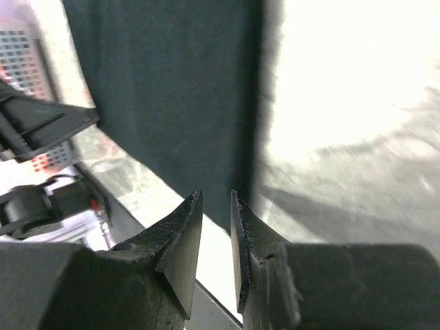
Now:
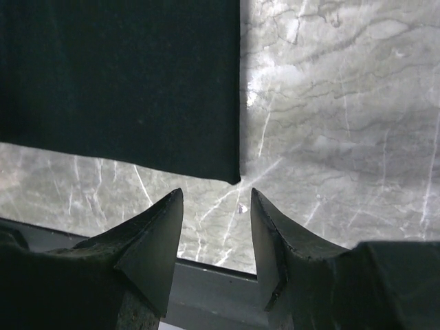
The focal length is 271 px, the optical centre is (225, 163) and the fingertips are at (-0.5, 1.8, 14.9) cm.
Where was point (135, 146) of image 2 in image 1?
[170, 171]
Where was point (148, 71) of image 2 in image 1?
[183, 109]
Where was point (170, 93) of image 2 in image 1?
[197, 134]
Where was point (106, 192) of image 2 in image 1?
[154, 197]
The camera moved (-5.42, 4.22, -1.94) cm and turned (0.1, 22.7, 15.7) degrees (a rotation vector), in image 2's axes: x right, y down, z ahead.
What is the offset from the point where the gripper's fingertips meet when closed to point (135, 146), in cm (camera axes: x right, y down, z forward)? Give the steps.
Match in image 1: (170, 171)
Lens distortion: small
Without the rotation = (170, 171) rotated by (-0.1, -22.7, -15.7) degrees = (48, 207)
Shift in x = 48 - 135 = -87 px
Pixels from centre = 48 - 225 = -177 px
Depth = (focal length * move right - pixels from centre * move ahead) / shift = (271 * (-5.42) - (-177) * (-1.94)) / (-87) = (-1468.82 - 343.38) / (-87) = -1812.2 / (-87) = 20.8 cm
Right of the camera = (x - centre x) * depth / focal length = (135 - 225) * 20.8 / 271 = -6.9 cm
Down from the camera = (y - centre y) * depth / focal length = (146 - 163) * 20.8 / 271 = -1.3 cm
Offset = (right, down, depth) - fingertips = (-6.9, -1.3, 20.8) - (-0.5, 1.8, 14.9) = (-6.4, -3.1, 5.9) cm
Between the fingers? no
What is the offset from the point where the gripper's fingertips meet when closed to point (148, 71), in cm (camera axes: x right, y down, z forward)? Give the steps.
Match in image 1: (183, 109)
Lens distortion: small
Without the rotation = (183, 109) rotated by (-0.1, -22.7, -15.7) degrees = (44, 132)
Shift in x = 44 - 148 = -104 px
Pixels from centre = 44 - 225 = -181 px
Depth = (focal length * move right - pixels from centre * move ahead) / shift = (271 * (-5.42) - (-181) * (-1.94)) / (-104) = (-1468.82 - 351.14) / (-104) = -1819.96 / (-104) = 17.5 cm
Right of the camera = (x - centre x) * depth / focal length = (148 - 225) * 17.5 / 271 = -5.0 cm
Down from the camera = (y - centre y) * depth / focal length = (71 - 163) * 17.5 / 271 = -5.9 cm
Offset = (right, down, depth) - fingertips = (-5.0, -5.9, 17.5) - (-0.5, 1.8, 14.9) = (-4.5, -7.7, 2.6) cm
Between the fingers? no
